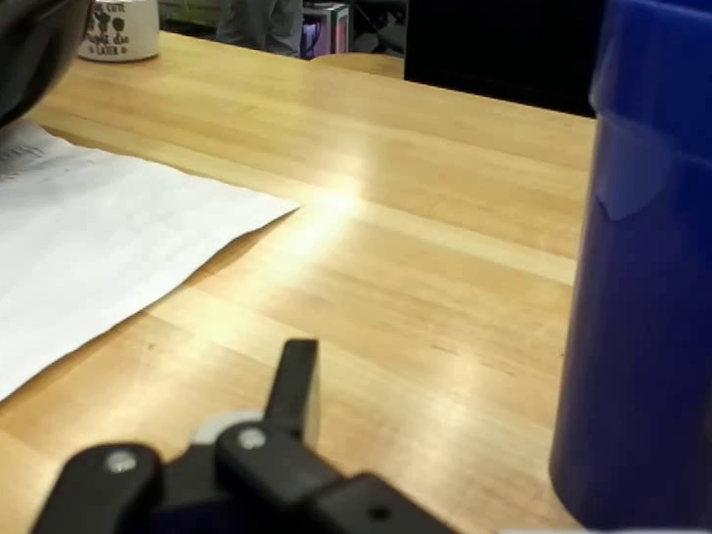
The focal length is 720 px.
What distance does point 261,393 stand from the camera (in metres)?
0.27

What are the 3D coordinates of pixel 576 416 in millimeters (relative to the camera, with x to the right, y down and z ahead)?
(64, 44, 206)

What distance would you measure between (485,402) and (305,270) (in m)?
0.12

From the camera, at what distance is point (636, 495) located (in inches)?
7.65

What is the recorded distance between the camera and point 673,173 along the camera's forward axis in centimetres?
15.3

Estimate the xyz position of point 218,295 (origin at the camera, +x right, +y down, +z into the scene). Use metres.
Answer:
(-0.062, 0.013, 0.327)

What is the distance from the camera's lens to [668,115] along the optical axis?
0.485 ft

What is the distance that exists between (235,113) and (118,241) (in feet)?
0.78

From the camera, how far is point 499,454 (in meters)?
0.24

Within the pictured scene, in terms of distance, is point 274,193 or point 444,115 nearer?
point 274,193

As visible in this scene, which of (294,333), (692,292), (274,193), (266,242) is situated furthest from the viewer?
(274,193)

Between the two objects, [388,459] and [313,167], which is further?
[313,167]

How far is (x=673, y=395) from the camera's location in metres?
0.17

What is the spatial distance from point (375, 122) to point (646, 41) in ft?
1.41

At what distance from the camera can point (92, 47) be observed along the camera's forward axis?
0.71 meters

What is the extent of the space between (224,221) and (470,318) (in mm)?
149

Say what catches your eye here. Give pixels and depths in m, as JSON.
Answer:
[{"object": "lettered pot", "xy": [120, 30], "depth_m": 0.697}]

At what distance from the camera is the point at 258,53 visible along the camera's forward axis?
2.511 feet
